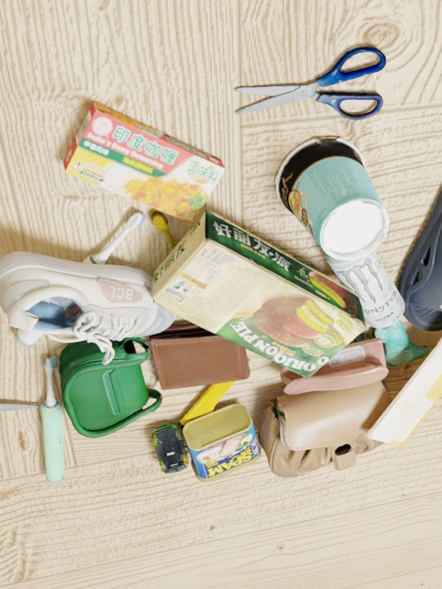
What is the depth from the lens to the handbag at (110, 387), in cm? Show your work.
Edges: (61, 393), (161, 394)
True size parallel to the image plane ≈ 12.7 cm
Apparent size = √((161 - 61)² + (394 - 393)²) = 100 px
Focal length ≈ 750 px
Distance from the camera = focal length · true size / apparent size = 750 · 12.7 / 100 = 95.2 cm
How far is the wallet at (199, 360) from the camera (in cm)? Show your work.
Edges: (151, 355), (247, 356)
True size parallel to the image plane ≈ 12.6 cm
Apparent size = √((247 - 151)² + (356 - 355)²) = 96 px
Distance from the camera = focal length · true size / apparent size = 750 · 12.6 / 96 = 98.4 cm
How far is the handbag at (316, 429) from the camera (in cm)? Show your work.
Edges: (260, 426), (386, 409)
True size parallel to the image plane ≈ 18.4 cm
Apparent size = √((386 - 260)² + (426 - 409)²) = 127 px
Distance from the camera = focal length · true size / apparent size = 750 · 18.4 / 127 = 108.7 cm
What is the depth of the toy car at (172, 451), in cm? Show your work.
Edges: (163, 424), (177, 471)
True size parallel to the image plane ≈ 7.0 cm
Apparent size = √((177 - 163)² + (471 - 424)²) = 49 px
Distance from the camera = focal length · true size / apparent size = 750 · 7.0 / 49 = 107.1 cm
